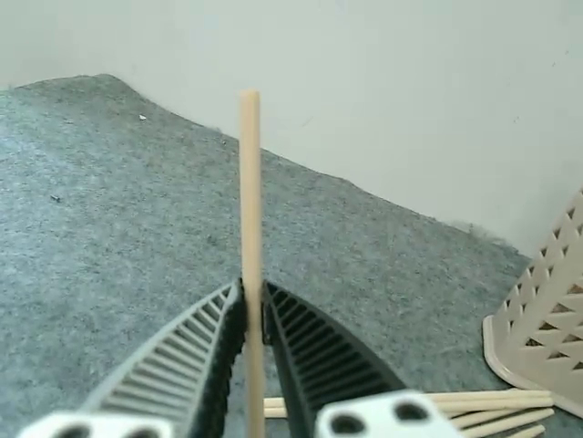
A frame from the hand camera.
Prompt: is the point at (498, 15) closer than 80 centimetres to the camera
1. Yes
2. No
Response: 1.

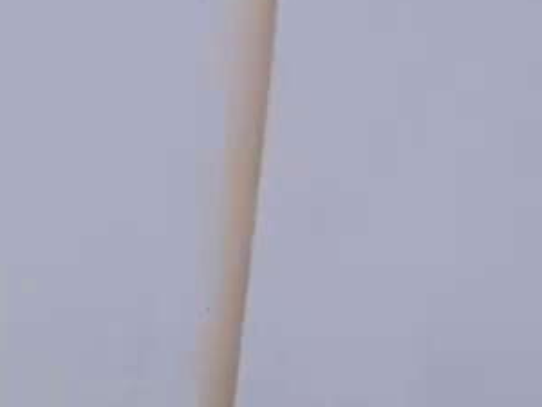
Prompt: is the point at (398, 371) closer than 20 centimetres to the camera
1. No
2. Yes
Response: 1.

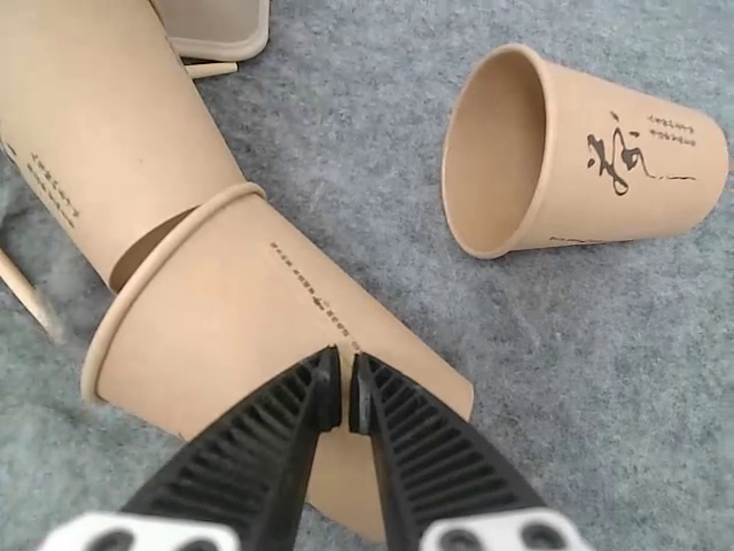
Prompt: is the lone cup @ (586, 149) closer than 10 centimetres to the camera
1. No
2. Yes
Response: 1.

